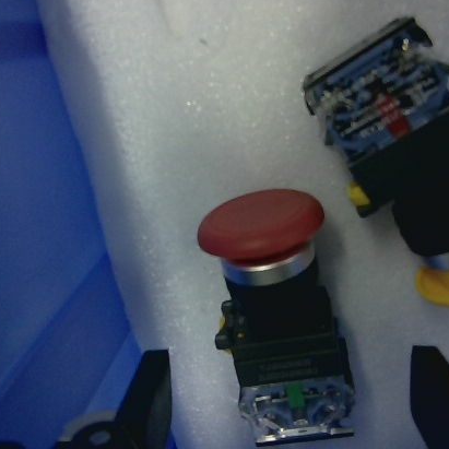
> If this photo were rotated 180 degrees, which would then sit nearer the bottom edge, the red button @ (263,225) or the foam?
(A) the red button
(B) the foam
(B) the foam
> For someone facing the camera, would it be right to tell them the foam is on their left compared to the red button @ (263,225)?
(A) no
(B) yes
(A) no
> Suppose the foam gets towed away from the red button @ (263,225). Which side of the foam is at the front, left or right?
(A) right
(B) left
(B) left
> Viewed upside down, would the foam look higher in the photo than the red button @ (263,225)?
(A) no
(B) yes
(A) no
